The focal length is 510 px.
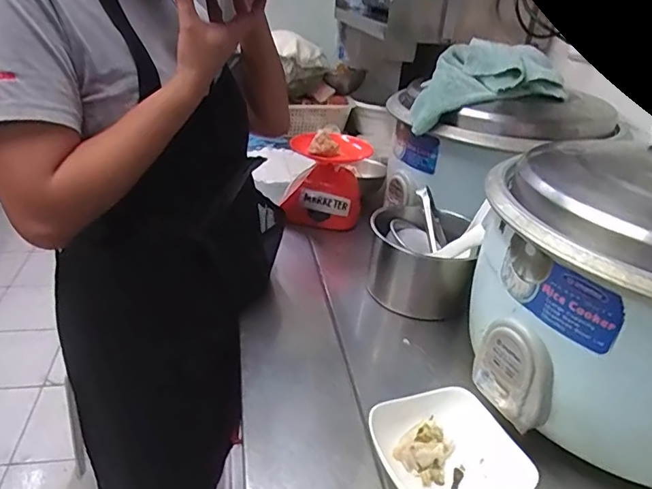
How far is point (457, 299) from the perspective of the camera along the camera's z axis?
31.59 inches

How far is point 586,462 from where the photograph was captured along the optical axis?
0.586 meters

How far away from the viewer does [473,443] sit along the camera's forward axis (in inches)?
22.95

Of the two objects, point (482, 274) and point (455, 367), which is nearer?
point (482, 274)

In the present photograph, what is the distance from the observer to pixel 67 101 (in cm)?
58.2

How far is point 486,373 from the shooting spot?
602mm

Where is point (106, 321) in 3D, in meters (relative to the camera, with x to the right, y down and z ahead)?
(-0.345, 0.120, 0.799)

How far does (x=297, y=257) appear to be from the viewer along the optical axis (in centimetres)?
91.7

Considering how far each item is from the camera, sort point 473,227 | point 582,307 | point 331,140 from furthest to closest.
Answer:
point 331,140
point 473,227
point 582,307

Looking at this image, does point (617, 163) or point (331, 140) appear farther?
point (331, 140)

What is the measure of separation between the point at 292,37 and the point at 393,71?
17.37 inches

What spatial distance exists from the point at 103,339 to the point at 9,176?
0.325 metres

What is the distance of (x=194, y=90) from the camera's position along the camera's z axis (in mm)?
621

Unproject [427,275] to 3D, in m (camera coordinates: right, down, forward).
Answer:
(0.161, 0.049, 0.812)

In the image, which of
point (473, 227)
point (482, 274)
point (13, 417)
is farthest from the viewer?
point (13, 417)

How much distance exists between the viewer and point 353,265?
3.401 ft

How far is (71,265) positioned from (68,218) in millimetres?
70

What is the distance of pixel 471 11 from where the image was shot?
3.786ft

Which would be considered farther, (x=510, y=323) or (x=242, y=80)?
(x=242, y=80)

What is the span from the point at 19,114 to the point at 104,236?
7.22 inches

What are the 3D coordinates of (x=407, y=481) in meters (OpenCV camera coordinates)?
(0.086, 0.250, 0.538)

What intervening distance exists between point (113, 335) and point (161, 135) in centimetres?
36.1

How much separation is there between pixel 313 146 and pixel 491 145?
33.8 centimetres
